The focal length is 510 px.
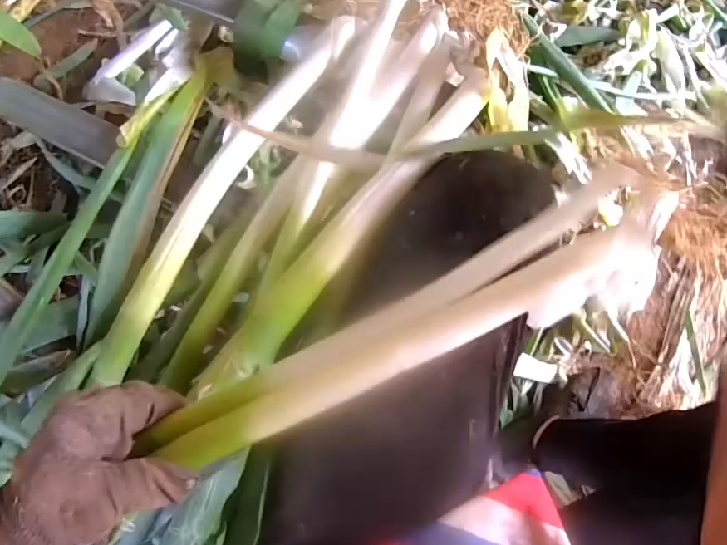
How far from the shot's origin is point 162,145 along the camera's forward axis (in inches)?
16.34

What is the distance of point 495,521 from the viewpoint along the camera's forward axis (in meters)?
0.354

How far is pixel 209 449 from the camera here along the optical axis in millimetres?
229

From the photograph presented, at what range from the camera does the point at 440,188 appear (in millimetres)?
388

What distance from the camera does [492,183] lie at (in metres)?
0.402

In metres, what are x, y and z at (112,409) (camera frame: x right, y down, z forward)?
(-0.123, 0.063, 0.220)

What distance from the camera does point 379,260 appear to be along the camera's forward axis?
379 millimetres

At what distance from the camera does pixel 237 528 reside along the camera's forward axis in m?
0.324

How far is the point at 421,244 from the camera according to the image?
388mm

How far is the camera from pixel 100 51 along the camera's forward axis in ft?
2.478
